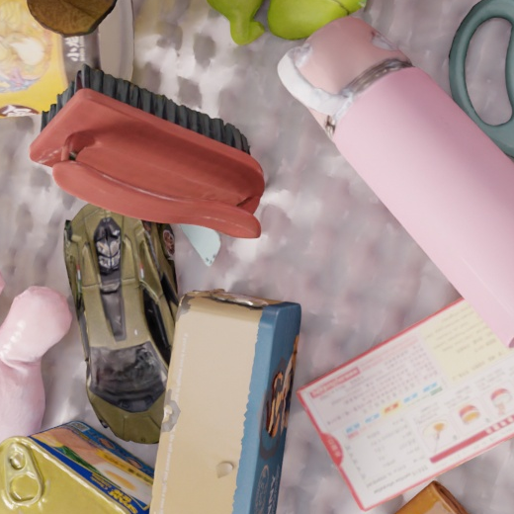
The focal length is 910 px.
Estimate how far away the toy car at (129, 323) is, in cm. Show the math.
Edges: (118, 214), (136, 443)
Real size parallel to the image plane ≈ 14.6 cm
Size in the image = √((136 − 118)² + (443 − 214)²) = 230 px
Depth = focal length × real size ÷ size in the image = 910 × 14.6 ÷ 230 = 57.8 cm
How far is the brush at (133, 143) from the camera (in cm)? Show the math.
Edges: (44, 114), (259, 205)
Real size parallel to the image plane ≈ 13.6 cm
Size in the image = √((259 − 44)² + (205 − 114)²) = 233 px
Depth = focal length × real size ÷ size in the image = 910 × 13.6 ÷ 233 = 53.1 cm
